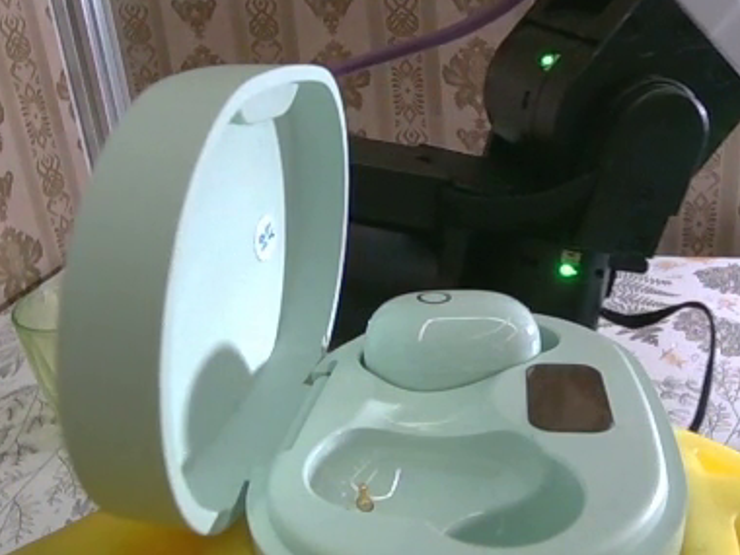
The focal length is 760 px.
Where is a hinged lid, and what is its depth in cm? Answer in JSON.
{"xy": [203, 277], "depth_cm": 7.5}
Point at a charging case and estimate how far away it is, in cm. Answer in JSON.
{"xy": [491, 520], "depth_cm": 6.7}
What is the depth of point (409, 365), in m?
0.085
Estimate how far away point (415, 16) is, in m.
0.716
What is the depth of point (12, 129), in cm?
69.9
